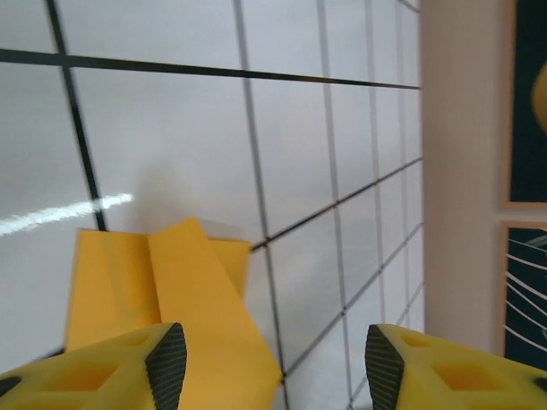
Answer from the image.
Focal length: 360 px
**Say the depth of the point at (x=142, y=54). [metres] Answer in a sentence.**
The point at (x=142, y=54) lies at roughly 0.147 metres from the camera.

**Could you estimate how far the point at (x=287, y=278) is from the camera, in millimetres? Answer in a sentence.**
The distance from the camera to the point at (x=287, y=278) is 242 millimetres.

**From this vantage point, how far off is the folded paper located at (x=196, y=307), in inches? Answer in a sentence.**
The distance from the camera to the folded paper located at (x=196, y=307) is 6.2 inches.

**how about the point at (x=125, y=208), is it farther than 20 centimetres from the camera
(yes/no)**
no

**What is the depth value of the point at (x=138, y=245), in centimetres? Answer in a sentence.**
From the viewpoint of this photo, the point at (x=138, y=245) is 14.8 centimetres away.

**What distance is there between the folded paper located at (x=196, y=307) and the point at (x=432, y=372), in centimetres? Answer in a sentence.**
Taking depth into account, the folded paper located at (x=196, y=307) and the point at (x=432, y=372) are 11.4 centimetres apart.

